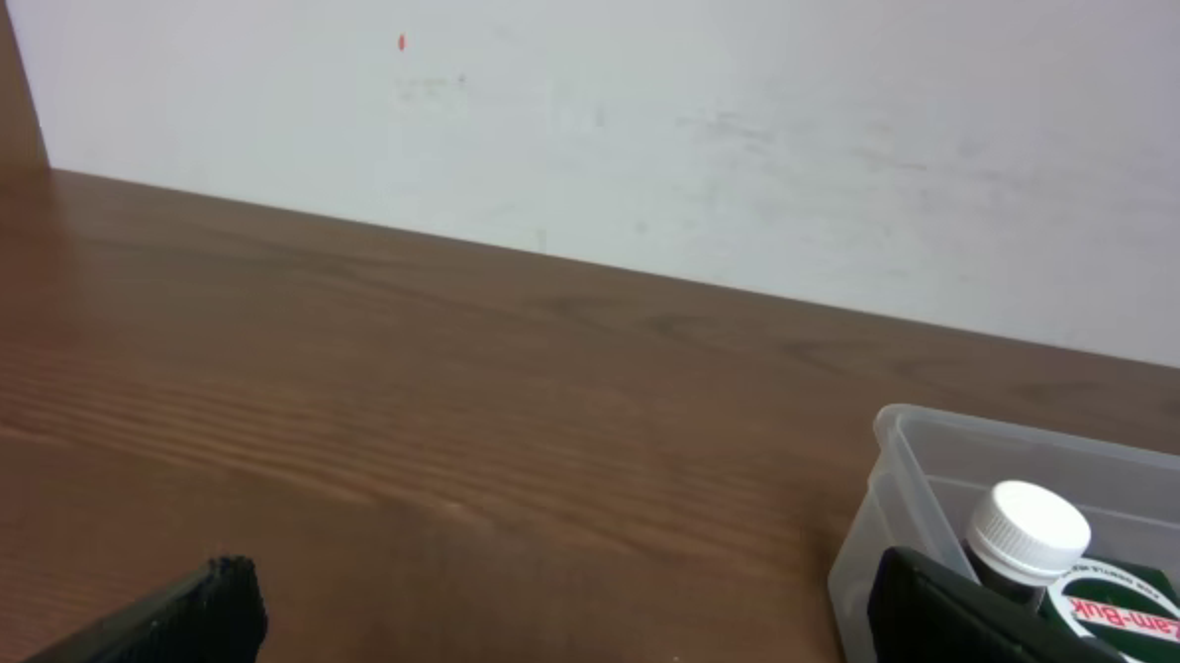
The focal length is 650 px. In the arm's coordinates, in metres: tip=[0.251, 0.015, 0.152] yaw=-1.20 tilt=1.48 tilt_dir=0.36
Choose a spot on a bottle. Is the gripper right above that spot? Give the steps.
Bottle: pixel (1028, 535)
Going straight down, the gripper lands: below the image
Offset right in the image: about 0.159 m
Offset up in the image: about 0.079 m
Image right, in the arm's axes = (cos(yaw), sin(yaw)) = (cos(-1.20), sin(-1.20)) = (0.362, -0.932)
Image up, in the arm's axes = (-sin(yaw), cos(yaw)) = (0.932, 0.362)
Move = offset right * image right + offset up * image up = 0.159 * (0.362, -0.932) + 0.079 * (0.932, 0.362) = (0.131, -0.120) m
Target = tip + move = (0.251, 0.015) + (0.131, -0.120) = (0.382, -0.105) m
Length of the move = sqrt(0.131^2 + (-0.120)^2) = 0.178 m
Lined up (within 0.02 m)? 0.178 >= 0.02, so no
